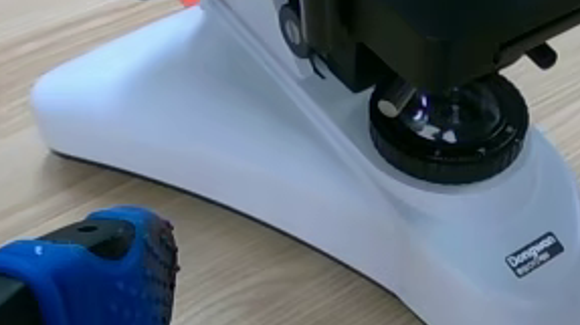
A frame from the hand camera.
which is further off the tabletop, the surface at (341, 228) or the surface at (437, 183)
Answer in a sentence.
It's the surface at (437, 183).
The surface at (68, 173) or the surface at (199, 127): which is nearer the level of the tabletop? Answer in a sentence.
The surface at (68, 173) is lower.
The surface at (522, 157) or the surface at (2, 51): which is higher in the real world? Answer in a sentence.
The surface at (522, 157) is higher.
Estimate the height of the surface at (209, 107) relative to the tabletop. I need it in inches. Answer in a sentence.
It's 2.3 inches up.
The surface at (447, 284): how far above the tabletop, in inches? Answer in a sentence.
Its height is 2.0 inches.
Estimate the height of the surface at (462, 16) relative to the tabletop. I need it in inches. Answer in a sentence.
Its height is 7.1 inches.
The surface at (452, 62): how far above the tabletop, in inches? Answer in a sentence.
Its height is 6.9 inches.
